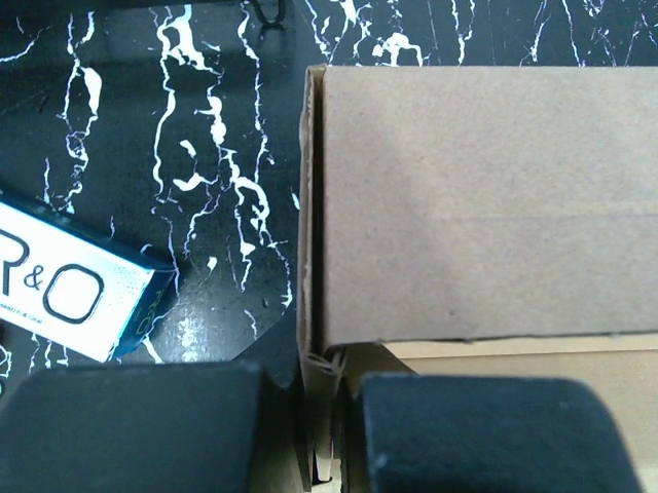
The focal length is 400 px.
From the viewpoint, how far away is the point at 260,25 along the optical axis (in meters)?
0.240

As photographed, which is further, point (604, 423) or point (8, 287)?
point (8, 287)

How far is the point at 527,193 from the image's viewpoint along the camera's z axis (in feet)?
0.254

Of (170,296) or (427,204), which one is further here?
(170,296)

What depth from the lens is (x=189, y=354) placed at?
222 millimetres

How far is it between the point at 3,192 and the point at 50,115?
0.179 feet

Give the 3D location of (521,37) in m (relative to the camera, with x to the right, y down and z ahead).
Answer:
(0.124, -0.138, 0.257)

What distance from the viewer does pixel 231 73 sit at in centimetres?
23.6

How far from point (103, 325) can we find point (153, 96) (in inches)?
5.23

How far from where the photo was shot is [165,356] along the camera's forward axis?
221 millimetres

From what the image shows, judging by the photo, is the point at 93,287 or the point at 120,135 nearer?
the point at 93,287

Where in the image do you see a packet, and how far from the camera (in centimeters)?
(72, 288), 18.1 centimeters

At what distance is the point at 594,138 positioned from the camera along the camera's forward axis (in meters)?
0.082

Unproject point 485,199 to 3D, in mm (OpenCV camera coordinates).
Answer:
(30, -10, 77)

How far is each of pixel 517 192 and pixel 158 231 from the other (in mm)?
199

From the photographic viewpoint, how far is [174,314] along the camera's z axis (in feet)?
0.730

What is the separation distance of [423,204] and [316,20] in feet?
0.706

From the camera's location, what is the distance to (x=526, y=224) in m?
0.075
